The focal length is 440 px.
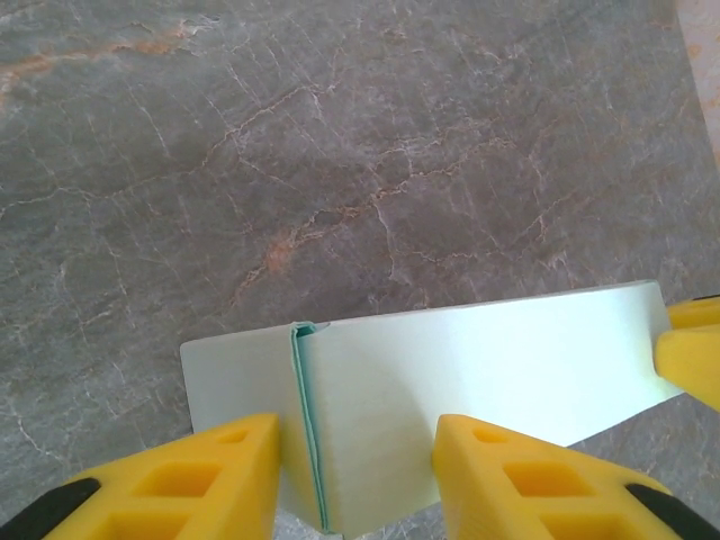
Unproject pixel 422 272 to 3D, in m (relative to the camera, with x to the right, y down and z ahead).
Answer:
(0.037, 0.001, 0.239)

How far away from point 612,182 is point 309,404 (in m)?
0.376

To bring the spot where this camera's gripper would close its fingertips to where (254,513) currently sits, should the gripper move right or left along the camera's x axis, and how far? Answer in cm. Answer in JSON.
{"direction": "left", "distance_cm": 1.8}

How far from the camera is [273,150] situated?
0.203m

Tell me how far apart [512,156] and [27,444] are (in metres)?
0.296

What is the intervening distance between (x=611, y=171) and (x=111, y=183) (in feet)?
1.227

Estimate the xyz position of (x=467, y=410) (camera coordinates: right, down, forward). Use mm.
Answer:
(26, 32, 101)

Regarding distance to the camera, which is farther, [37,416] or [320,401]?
[37,416]

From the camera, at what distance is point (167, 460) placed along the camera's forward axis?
7.0 centimetres

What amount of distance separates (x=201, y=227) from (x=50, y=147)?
0.190 feet

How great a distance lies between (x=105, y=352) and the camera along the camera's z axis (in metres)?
0.154

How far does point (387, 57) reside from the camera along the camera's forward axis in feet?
0.825

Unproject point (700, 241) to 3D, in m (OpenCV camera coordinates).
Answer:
(0.353, -0.030, 0.447)

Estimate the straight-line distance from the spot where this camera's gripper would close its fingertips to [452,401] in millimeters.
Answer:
22

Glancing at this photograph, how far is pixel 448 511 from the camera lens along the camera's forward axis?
0.281 ft

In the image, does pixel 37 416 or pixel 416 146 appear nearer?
pixel 37 416

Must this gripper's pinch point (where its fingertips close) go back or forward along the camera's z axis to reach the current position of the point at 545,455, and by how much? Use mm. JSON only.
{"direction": "back", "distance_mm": 22}

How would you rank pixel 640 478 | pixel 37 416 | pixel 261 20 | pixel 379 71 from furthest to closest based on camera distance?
pixel 379 71, pixel 261 20, pixel 37 416, pixel 640 478

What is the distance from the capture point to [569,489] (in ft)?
0.220

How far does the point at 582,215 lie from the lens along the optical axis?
334 millimetres

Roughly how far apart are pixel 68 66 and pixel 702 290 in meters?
0.532

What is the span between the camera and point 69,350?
0.149 m

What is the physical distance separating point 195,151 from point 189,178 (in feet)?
0.040

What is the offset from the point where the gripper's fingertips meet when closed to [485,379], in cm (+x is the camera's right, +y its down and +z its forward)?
(3.0, -0.9, 1.3)

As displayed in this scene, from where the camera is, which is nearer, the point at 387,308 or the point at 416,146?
the point at 387,308

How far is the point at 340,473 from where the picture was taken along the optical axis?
83 mm

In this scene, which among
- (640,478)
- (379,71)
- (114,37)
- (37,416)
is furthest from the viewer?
(379,71)
